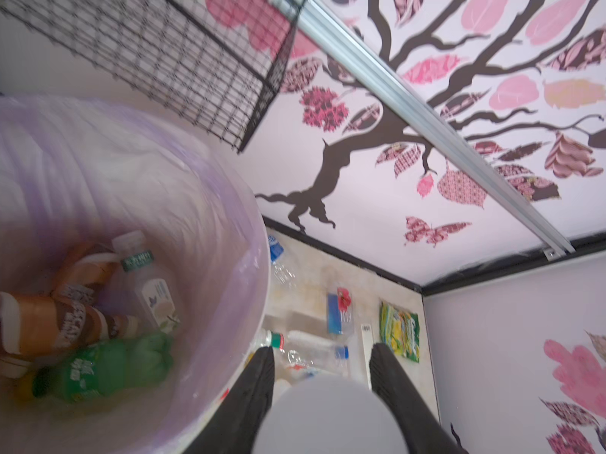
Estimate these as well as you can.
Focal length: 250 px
What's the distance from my viewpoint to the spot at pixel (259, 196)?
[1] 63 centimeters
[2] 41 centimeters
-> 1
For the log: distance between the spot at pixel (259, 196) and the spot at pixel (513, 373)?
[1] 43 centimeters
[2] 277 centimeters
[3] 149 centimeters
[4] 80 centimeters
-> 4
Next: the spot at pixel (520, 376) or the spot at pixel (482, 69), which is closer to the camera?
[1] the spot at pixel (520, 376)
[2] the spot at pixel (482, 69)
-> 2
